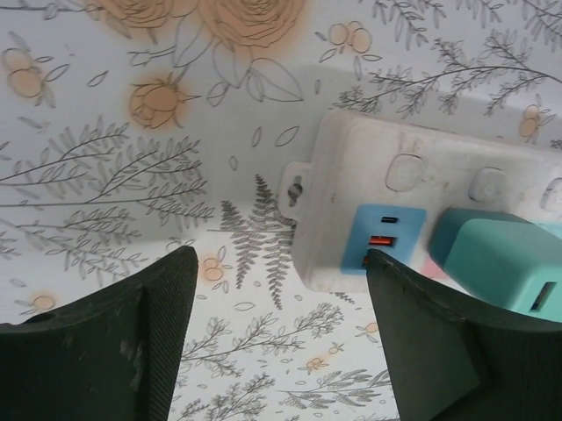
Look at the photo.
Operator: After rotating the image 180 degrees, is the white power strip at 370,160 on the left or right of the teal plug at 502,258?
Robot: Right.
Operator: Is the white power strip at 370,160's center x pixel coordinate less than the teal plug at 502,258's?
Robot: Yes.
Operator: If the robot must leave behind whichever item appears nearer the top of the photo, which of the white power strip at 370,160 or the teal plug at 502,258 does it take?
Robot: The teal plug.
